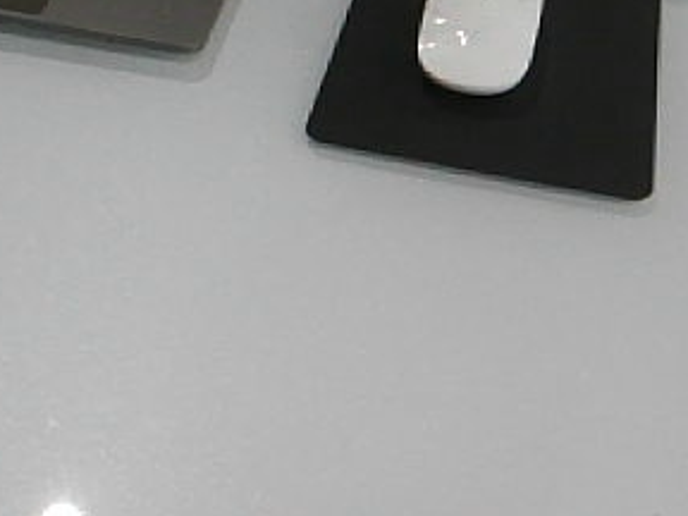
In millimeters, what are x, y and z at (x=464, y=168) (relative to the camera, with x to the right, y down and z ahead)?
(56, -41, 551)

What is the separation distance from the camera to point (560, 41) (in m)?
0.630

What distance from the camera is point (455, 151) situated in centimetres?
55.8

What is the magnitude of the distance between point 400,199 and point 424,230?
0.022 meters

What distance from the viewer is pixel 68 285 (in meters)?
0.479

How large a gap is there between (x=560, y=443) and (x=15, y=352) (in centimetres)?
21.2

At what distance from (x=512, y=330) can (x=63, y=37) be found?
0.921 ft

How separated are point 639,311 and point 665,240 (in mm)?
49

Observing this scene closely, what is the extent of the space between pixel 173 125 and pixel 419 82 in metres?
0.127

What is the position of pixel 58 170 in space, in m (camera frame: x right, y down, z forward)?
(-0.129, -0.039, 0.528)

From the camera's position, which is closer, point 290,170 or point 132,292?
point 132,292

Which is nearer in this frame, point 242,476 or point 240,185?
point 242,476

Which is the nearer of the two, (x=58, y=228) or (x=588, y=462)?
(x=588, y=462)

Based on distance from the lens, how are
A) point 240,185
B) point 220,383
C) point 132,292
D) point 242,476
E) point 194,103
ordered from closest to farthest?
1. point 242,476
2. point 220,383
3. point 132,292
4. point 240,185
5. point 194,103

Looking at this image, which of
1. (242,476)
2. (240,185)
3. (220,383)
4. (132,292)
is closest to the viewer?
(242,476)

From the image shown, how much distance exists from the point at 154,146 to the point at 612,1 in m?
0.278

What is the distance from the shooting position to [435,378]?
46.0 centimetres

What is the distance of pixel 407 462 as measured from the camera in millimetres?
430

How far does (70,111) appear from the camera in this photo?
559 mm

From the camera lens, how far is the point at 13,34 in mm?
598

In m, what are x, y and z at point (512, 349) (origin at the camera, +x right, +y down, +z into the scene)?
(0.068, 0.037, 0.475)

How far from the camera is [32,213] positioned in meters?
0.508

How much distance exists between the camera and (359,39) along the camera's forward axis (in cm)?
61.7
